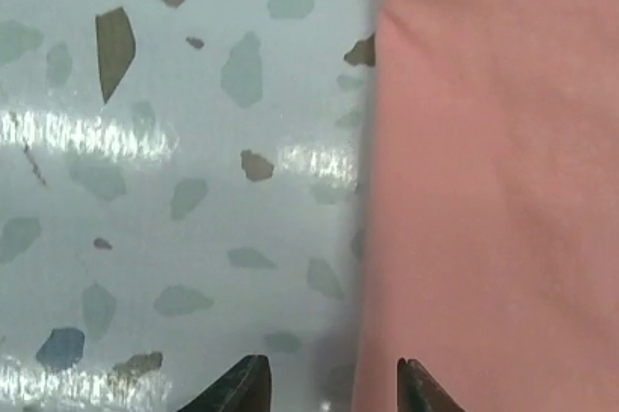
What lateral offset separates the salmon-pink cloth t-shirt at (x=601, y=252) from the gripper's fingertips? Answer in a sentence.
The off-center distance of the salmon-pink cloth t-shirt at (x=601, y=252) from the gripper centerline is 0.087 m right.
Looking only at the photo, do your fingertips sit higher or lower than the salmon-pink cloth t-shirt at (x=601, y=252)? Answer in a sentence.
The fingertips are lower in the photo.
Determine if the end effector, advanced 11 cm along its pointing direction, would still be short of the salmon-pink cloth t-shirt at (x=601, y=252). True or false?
False
